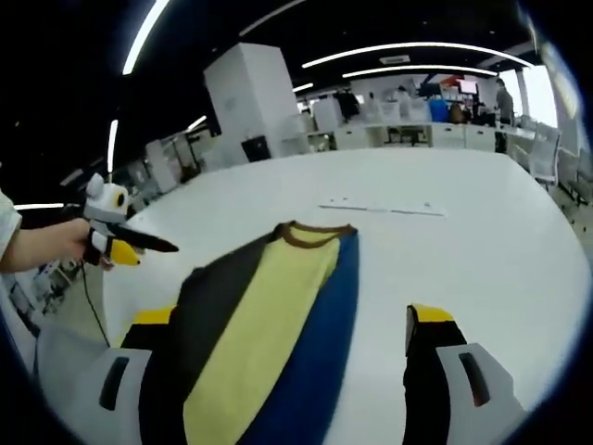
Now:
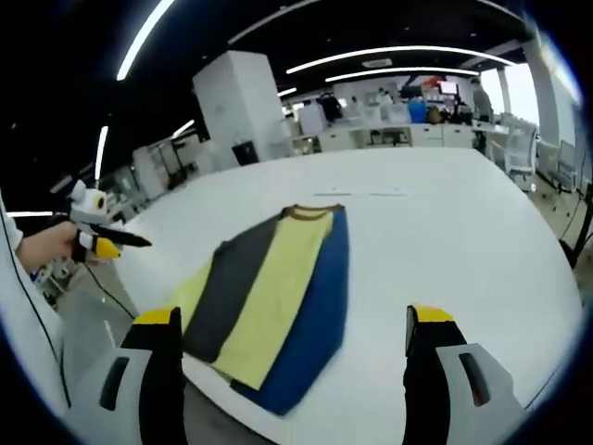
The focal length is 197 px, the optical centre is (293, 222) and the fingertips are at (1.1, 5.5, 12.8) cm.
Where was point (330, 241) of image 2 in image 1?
[334, 277]
